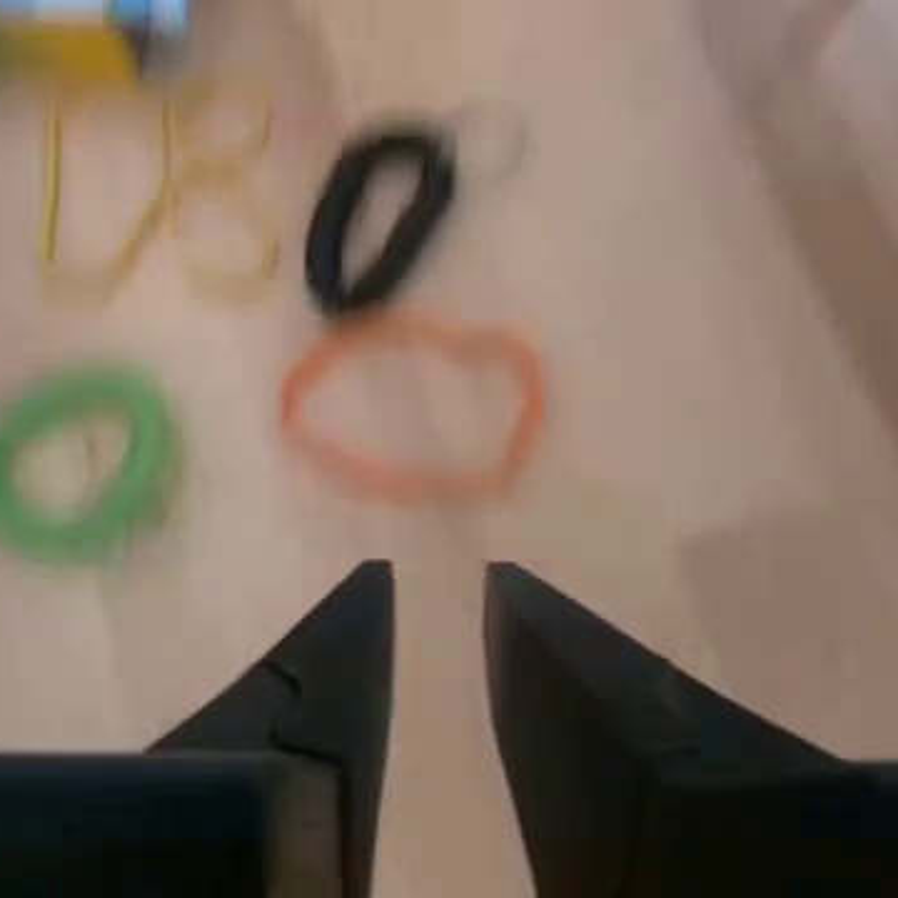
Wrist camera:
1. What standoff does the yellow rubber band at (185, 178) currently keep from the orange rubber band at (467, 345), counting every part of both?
~2.3 cm
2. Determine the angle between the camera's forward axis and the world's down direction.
~16 deg
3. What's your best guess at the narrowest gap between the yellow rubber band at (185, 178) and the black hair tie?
~0.9 cm
